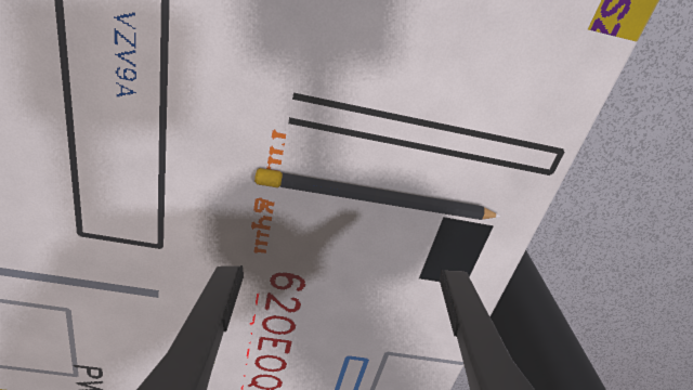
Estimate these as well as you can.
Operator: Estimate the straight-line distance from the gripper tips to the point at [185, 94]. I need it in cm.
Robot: 9.4
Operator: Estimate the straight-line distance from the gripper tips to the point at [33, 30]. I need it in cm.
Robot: 13.8
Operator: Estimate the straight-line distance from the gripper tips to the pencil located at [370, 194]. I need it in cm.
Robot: 6.3
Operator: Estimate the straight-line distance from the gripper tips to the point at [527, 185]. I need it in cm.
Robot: 10.6
